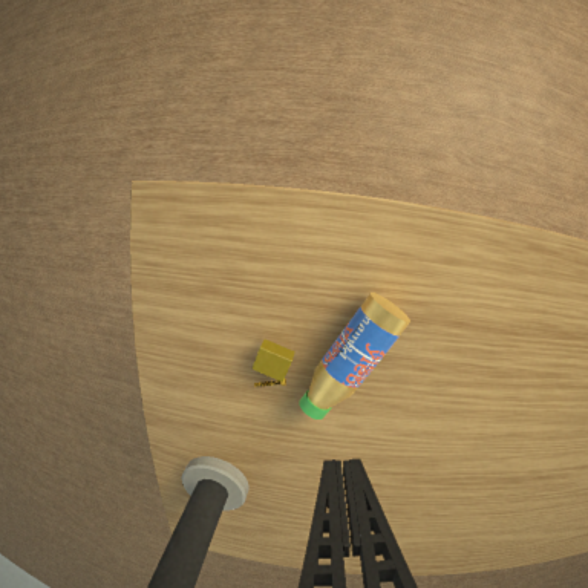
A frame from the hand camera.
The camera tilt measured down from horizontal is 72 degrees.
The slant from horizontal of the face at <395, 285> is 0 degrees.
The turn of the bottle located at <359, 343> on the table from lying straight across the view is 58 degrees.
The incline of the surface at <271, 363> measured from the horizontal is 1 degree.
